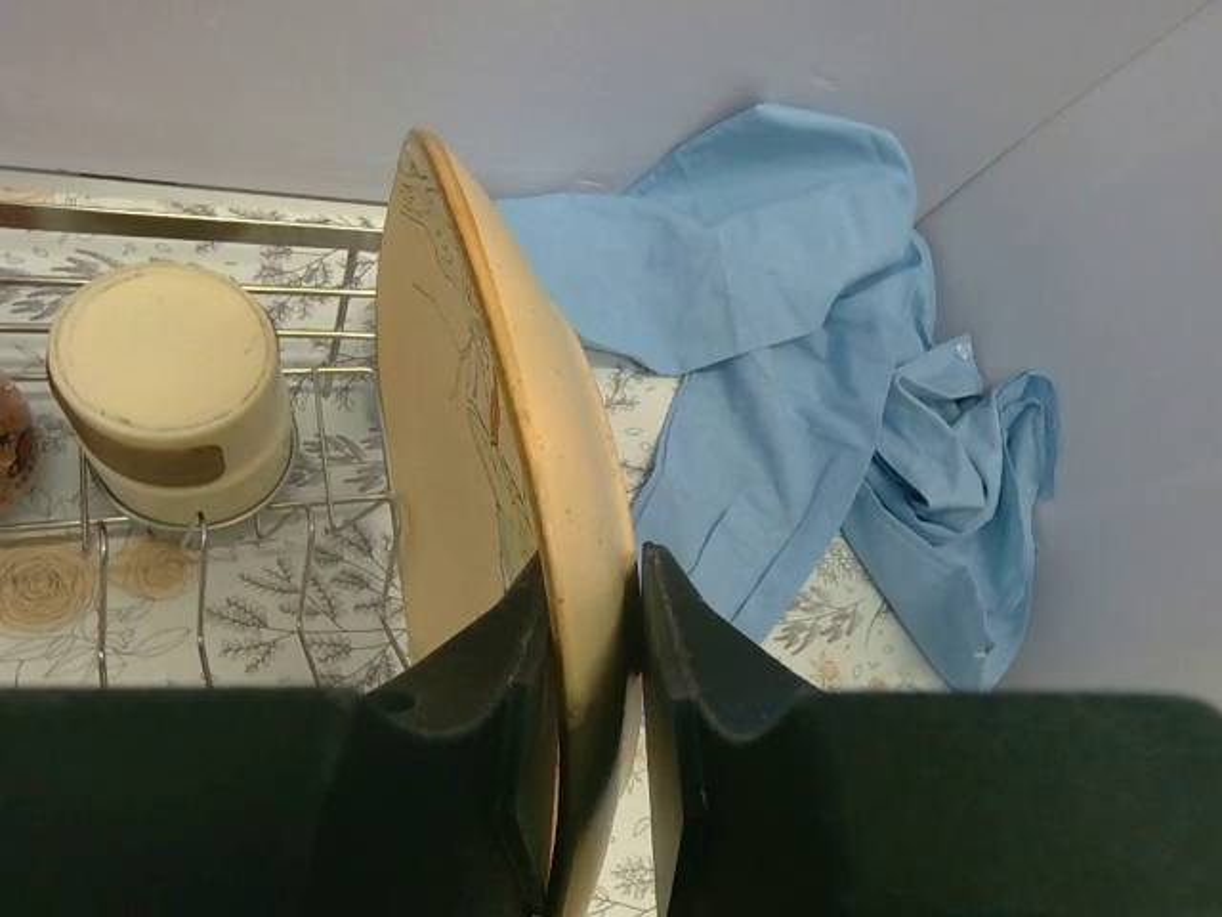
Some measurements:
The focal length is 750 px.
(1) How far does the cream cup lie from the point of view of this shot? Say it as you would aloud.
Solution: twenty-three centimetres
(2) Give me a length estimate for the cream cup. Say it as you would aloud.
Solution: ten centimetres
